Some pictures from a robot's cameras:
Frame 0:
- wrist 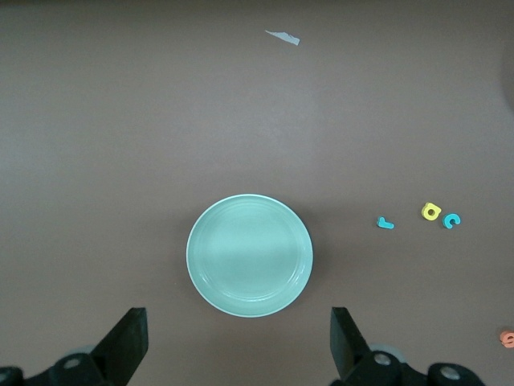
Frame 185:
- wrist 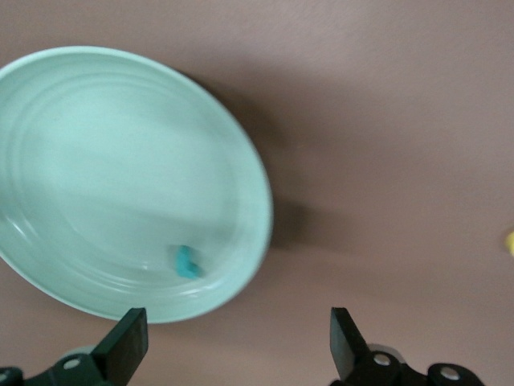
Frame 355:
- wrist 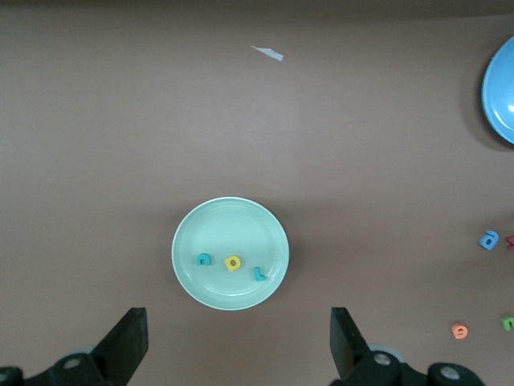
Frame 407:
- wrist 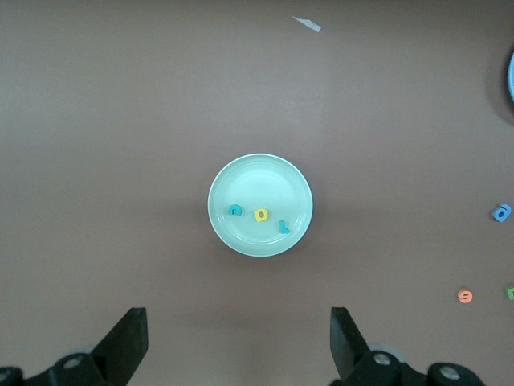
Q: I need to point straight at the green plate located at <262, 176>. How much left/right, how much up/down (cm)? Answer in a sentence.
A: You point straight at the green plate located at <262, 176> after moving 1.5 cm right and 6.2 cm up.
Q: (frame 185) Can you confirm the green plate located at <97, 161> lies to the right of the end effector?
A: No.
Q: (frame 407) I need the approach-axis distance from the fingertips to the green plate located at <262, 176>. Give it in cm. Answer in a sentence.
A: Counting only the direction the gripper points, the green plate located at <262, 176> is ahead of the jaw tips by 44.0 cm.
